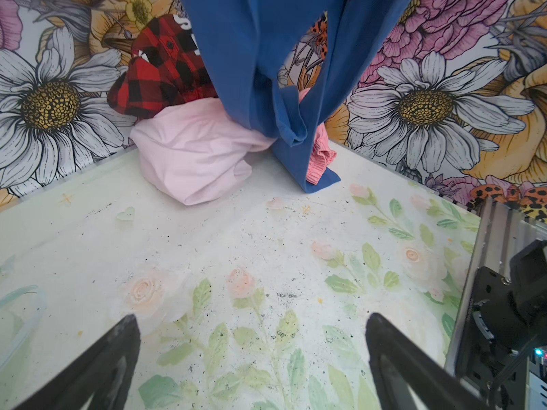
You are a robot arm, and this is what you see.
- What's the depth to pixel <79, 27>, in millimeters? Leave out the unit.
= 386
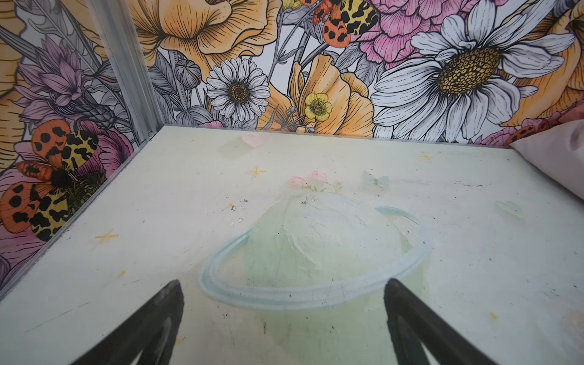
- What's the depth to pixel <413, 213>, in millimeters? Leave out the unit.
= 286
